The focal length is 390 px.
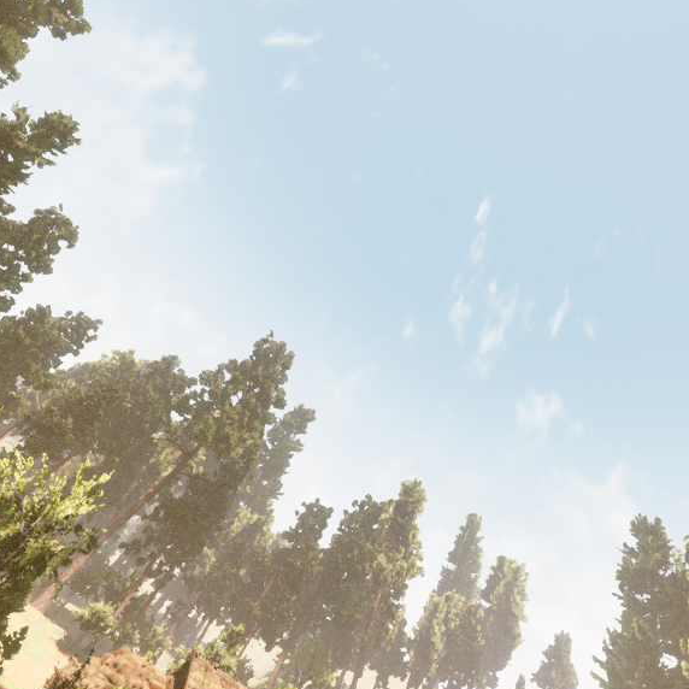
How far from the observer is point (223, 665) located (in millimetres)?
40245

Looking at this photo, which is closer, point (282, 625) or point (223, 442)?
point (223, 442)

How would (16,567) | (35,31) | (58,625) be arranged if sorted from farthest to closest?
(58,625), (35,31), (16,567)

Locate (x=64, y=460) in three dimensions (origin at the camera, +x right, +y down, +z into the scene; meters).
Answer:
(-43.11, 18.18, 60.93)

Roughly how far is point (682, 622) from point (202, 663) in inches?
3453

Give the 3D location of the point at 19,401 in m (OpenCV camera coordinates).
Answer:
(-56.72, 10.29, 69.95)

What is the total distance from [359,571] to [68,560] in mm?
53714

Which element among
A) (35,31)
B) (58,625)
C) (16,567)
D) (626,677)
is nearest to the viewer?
(16,567)

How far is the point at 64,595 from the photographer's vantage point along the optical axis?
74.5 m

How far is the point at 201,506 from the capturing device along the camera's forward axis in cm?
6467

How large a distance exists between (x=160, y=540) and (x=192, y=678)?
31.3 metres

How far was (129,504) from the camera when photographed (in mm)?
74838

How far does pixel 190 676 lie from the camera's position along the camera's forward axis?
3021 cm

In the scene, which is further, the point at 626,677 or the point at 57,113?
the point at 626,677

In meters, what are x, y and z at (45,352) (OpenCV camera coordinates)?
(-45.83, 1.43, 61.47)

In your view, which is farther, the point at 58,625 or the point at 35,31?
the point at 58,625

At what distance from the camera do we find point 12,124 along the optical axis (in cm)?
3889

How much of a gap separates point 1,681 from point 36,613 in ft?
68.7

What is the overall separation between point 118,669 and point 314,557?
2103 inches

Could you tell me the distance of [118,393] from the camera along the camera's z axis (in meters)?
60.7

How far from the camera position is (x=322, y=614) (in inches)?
2991

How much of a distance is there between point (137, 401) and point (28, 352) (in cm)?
1661

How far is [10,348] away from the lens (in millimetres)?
52532
